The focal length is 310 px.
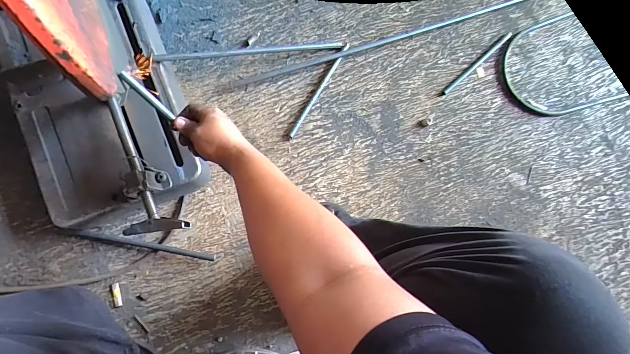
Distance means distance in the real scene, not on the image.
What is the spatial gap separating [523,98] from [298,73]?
21.15 inches

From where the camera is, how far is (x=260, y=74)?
0.67 metres

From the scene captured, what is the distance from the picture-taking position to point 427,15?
74.8cm

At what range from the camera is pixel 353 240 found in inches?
11.36

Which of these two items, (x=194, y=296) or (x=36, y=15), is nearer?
(x=36, y=15)

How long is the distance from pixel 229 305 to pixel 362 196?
1.125ft

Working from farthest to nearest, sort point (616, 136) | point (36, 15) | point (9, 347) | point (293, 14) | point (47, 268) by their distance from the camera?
1. point (616, 136)
2. point (293, 14)
3. point (47, 268)
4. point (9, 347)
5. point (36, 15)

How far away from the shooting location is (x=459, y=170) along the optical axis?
0.71 meters

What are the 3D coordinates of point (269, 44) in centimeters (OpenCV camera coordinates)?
(-10.0, -29.1, 68.4)

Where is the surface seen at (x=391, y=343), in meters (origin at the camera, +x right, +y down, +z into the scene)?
(0.045, 0.100, 0.186)

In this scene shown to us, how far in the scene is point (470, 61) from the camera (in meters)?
0.75

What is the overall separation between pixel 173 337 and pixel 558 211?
882 millimetres

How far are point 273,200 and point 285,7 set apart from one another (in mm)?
549

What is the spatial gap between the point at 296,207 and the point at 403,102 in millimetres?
494

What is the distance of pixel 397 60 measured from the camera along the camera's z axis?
0.72m

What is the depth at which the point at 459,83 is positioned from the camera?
2.406ft

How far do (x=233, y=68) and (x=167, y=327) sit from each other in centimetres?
52.8

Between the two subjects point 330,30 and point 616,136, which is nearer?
point 330,30

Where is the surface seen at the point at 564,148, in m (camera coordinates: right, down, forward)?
(0.615, -0.071, 0.766)

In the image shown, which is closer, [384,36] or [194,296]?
[194,296]

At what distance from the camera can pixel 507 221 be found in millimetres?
707

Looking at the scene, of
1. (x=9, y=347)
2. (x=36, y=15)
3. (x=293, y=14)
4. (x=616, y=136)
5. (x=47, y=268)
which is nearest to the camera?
(x=36, y=15)

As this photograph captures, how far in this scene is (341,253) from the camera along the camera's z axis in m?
0.27
